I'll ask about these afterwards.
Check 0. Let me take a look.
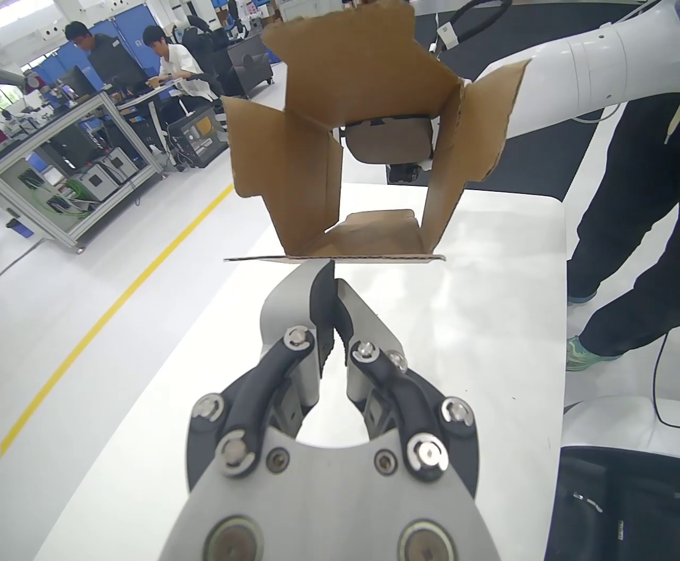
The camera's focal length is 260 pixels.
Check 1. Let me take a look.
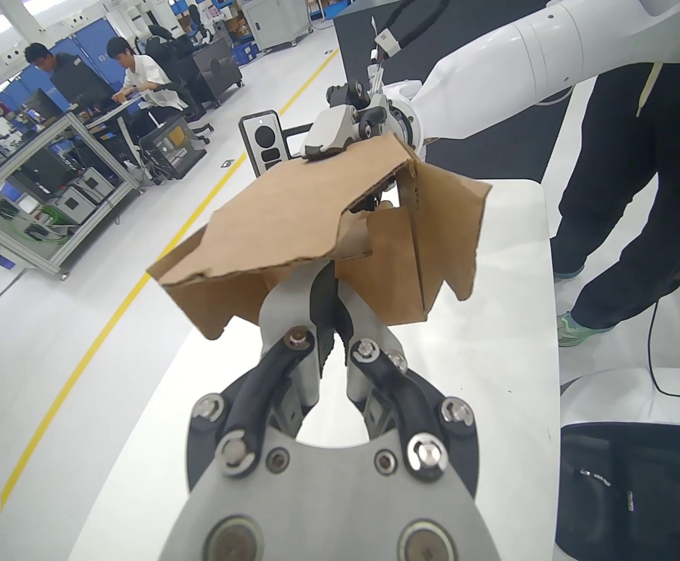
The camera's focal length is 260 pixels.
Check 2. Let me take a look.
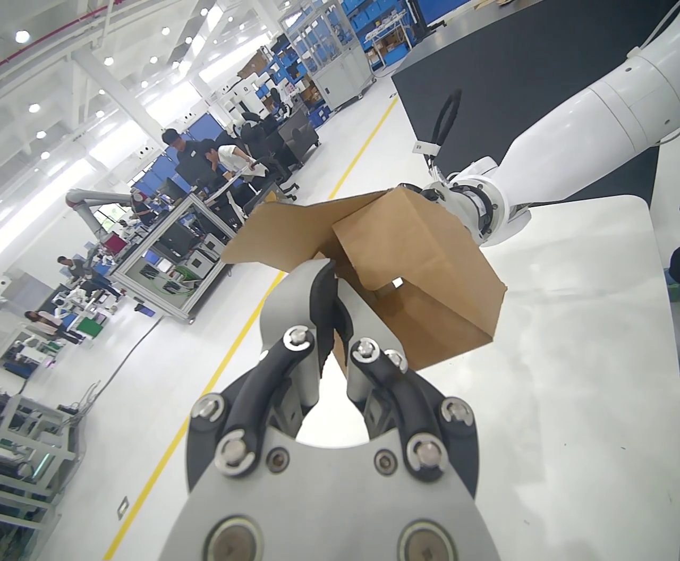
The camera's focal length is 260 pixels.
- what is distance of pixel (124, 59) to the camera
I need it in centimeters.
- ~533 cm
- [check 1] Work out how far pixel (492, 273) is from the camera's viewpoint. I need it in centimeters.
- ~39 cm
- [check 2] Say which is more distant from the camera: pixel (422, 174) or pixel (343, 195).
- pixel (343, 195)
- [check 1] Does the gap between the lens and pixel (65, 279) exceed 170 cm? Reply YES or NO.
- YES
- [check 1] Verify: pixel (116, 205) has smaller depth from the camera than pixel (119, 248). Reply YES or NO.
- NO
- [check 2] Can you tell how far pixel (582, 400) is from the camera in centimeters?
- ~28 cm
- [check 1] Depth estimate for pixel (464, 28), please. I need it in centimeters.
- ~67 cm
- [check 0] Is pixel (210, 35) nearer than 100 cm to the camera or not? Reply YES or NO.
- NO
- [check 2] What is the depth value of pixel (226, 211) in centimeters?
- ~320 cm
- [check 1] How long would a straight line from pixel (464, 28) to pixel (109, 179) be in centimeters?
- ~321 cm
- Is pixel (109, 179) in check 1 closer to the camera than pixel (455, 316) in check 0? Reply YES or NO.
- NO
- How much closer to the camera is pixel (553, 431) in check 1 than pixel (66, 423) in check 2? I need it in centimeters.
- 259 cm
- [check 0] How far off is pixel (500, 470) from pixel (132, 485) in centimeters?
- ~51 cm
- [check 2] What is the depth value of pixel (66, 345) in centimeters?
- ~745 cm
